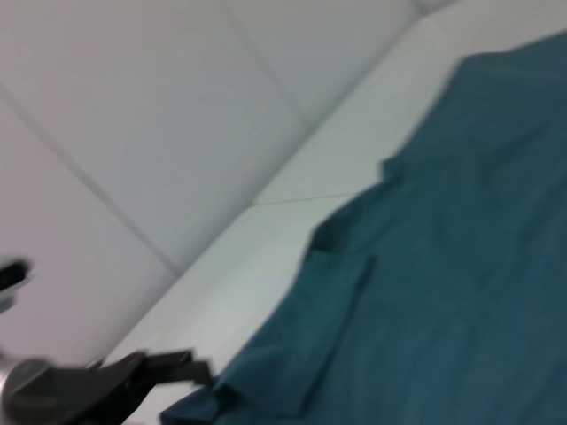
Point (280, 246) appears at a camera distance of 74.6 cm.
In terms of distance to the camera, between point (308, 374) and point (503, 119) the larger belongs to point (503, 119).
distance from point (408, 316) to point (308, 374) is roughly 10.3 cm
Looking at point (28, 206) and point (408, 316), what sits nearer the lens is point (408, 316).
Going straight from point (28, 206) to point (280, 246) covers 39.8 cm.
